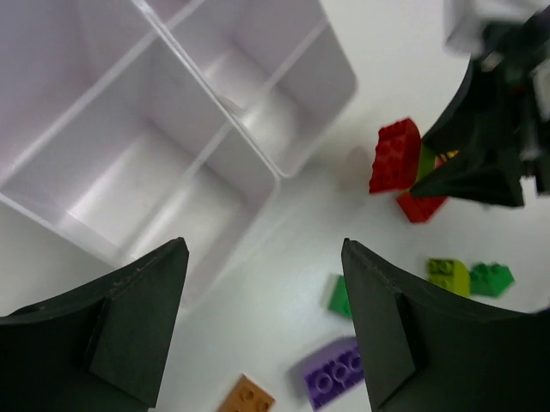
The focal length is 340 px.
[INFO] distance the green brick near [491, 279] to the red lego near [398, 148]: 17.3 cm
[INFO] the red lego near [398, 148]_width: 3.6 cm
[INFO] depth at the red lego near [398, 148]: 27.1 cm
